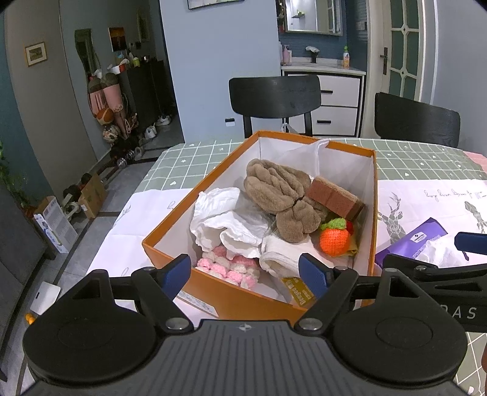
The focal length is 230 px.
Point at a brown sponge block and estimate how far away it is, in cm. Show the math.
Position in the image: (335, 196)
Opposite edges: (328, 209), (341, 187)
Apparent size = sqrt((341 - 328)**2 + (209 - 187)**2) = 26 px
Real size ~ 3.3 cm
Depth = focal length * real size / apparent size = 230 * 3.3 / 26 = 29.2 cm
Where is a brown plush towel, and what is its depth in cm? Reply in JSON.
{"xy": [280, 195], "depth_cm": 28.1}
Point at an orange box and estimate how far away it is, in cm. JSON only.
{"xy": [231, 297], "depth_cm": 18.4}
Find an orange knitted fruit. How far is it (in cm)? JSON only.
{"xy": [335, 239], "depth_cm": 26.2}
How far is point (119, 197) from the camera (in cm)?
169.8
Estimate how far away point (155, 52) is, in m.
2.726
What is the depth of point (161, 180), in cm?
49.7
